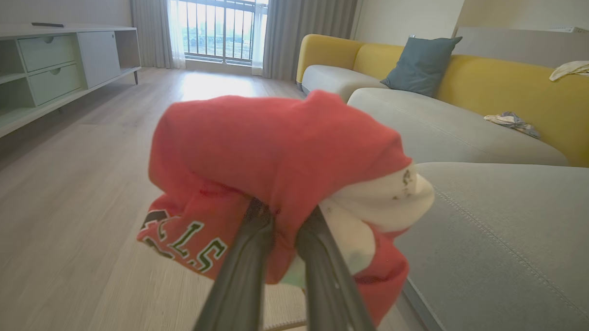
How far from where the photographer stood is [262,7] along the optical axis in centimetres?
314.2

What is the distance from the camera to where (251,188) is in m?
0.08

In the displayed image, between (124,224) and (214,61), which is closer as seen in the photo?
(124,224)

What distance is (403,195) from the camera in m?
0.10

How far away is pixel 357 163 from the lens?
8.6cm

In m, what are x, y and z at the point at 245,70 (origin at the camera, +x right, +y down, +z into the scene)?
(-0.716, -1.383, 3.400)

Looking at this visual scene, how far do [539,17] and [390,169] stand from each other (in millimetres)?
2447

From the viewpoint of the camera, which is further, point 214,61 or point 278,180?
point 214,61

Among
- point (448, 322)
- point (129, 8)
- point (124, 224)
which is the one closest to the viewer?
point (448, 322)

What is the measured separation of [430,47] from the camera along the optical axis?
1669 millimetres

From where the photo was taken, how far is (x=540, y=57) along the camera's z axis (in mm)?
1304

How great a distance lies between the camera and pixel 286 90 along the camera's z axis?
2.82 metres

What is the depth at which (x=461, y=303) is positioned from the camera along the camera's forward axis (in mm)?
447

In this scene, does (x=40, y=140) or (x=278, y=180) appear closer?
(x=278, y=180)

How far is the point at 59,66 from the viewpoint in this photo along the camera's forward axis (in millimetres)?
1092

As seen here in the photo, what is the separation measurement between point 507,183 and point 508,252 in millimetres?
221

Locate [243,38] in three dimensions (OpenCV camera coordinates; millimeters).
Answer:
(-730, -1816, 3313)

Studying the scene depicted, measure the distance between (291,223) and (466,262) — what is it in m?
0.52

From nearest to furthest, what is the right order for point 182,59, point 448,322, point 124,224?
point 448,322, point 124,224, point 182,59

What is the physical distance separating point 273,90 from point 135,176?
2.02m

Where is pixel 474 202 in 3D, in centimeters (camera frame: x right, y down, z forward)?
(37.0, 7.6, 49.0)

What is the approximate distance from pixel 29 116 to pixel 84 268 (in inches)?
31.94

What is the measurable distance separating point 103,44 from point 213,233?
6.489 ft
